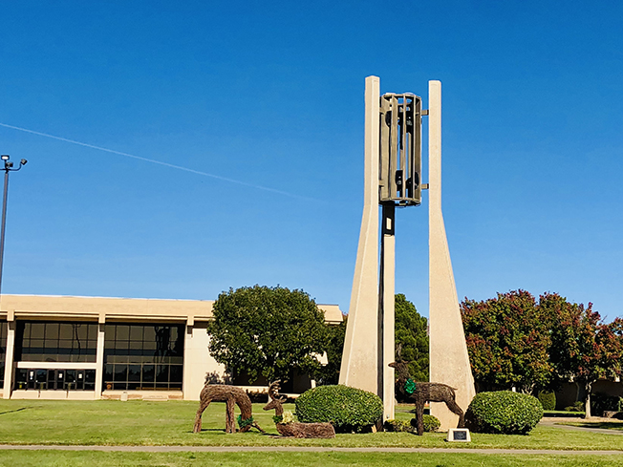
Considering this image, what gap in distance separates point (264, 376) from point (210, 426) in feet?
113

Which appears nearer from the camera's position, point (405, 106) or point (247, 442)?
point (247, 442)

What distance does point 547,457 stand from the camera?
702 inches

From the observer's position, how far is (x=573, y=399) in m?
56.9

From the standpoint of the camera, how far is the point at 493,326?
147ft

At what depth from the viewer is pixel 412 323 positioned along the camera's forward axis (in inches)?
2907

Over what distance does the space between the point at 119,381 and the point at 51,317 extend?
8112 mm

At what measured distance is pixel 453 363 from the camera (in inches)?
1053

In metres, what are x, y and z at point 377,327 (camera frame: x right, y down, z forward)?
(2.45, 3.46, 29.18)

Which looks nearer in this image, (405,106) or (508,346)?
(405,106)

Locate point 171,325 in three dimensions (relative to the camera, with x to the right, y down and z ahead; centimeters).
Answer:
(-1196, 783, 6755)

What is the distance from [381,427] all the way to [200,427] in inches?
237

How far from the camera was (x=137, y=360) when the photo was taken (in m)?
66.9

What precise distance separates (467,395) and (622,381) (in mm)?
30818

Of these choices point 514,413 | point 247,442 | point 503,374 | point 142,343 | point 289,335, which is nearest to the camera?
point 247,442

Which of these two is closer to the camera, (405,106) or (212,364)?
(405,106)

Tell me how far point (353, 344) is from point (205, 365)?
129ft

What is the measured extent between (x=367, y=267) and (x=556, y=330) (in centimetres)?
2188

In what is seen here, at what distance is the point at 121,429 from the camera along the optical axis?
25.0 metres

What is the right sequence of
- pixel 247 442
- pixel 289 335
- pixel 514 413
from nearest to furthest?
pixel 247 442 → pixel 514 413 → pixel 289 335

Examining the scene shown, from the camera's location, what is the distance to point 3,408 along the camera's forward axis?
135 feet

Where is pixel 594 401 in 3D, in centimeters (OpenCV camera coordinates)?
(1691, 1004, 4711)

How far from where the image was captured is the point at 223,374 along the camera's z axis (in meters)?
64.0
